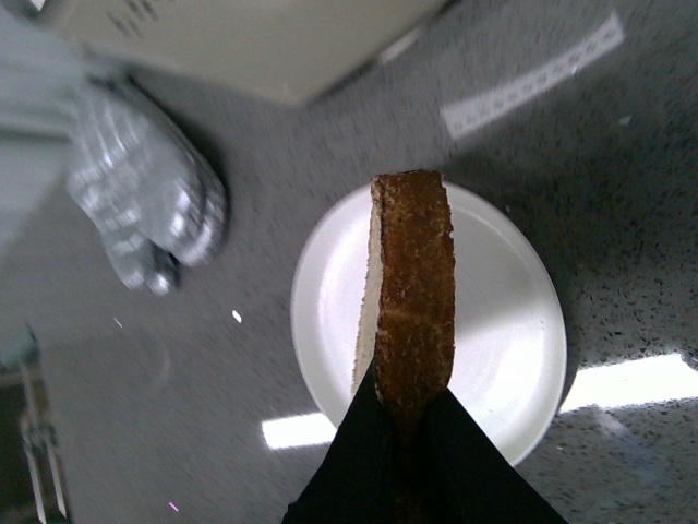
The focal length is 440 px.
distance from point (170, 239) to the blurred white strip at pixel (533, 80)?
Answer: Roughly 302 mm
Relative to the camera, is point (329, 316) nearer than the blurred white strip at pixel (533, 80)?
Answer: No
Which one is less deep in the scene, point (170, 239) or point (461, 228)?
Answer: Point (461, 228)
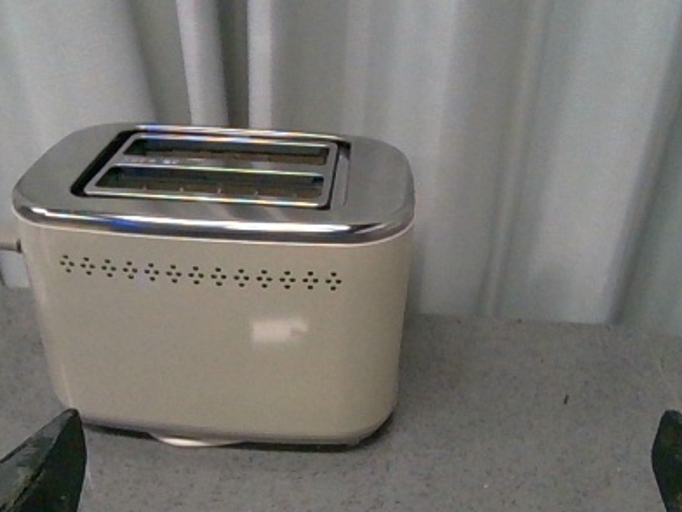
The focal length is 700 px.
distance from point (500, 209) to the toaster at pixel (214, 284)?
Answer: Roughly 321 mm
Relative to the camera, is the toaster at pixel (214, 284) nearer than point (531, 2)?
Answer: Yes
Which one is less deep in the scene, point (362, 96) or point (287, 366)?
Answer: Point (287, 366)
